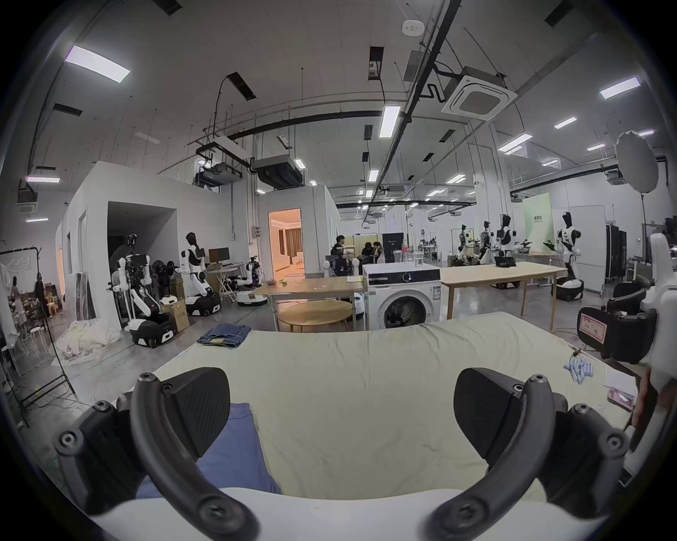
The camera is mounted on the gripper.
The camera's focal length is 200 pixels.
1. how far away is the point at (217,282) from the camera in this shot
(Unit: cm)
Roughly 425.5 centimeters.
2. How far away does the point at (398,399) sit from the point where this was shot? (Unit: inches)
Roughly 21.3 inches.
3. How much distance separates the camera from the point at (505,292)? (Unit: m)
Roughly 3.265 meters.
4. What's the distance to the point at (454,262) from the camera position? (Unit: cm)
Roughly 604.2 centimeters.
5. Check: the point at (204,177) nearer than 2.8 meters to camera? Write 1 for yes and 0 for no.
0
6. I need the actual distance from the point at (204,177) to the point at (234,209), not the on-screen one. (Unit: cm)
Roughly 145.1 centimeters.
